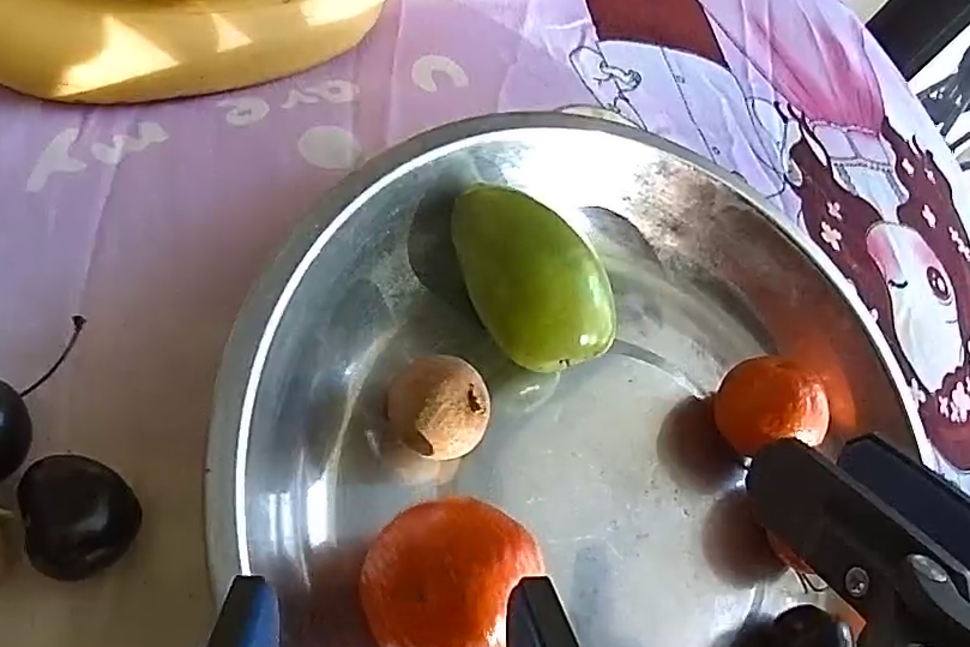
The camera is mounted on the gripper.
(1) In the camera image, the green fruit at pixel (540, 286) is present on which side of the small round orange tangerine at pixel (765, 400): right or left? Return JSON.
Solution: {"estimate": "left"}
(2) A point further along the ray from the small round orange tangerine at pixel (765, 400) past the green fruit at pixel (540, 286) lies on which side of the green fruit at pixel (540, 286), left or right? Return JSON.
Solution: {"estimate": "left"}
